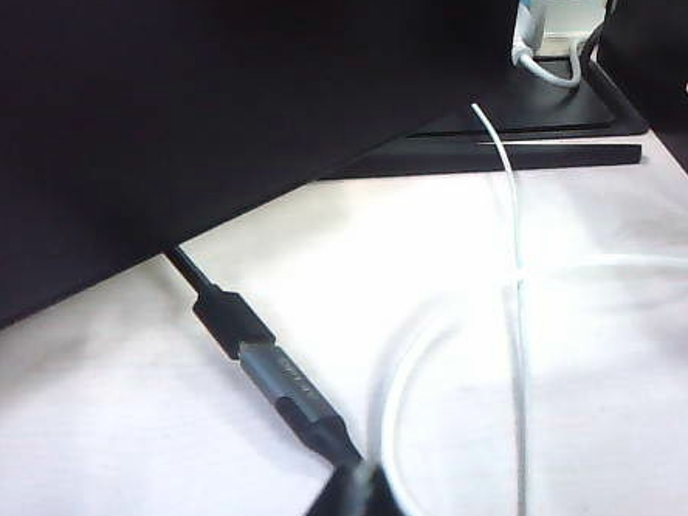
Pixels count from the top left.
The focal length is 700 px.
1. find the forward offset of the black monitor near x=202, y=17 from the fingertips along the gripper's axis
Around 149 millimeters
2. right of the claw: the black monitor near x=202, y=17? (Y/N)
N
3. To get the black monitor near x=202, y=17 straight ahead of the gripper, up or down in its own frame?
Up
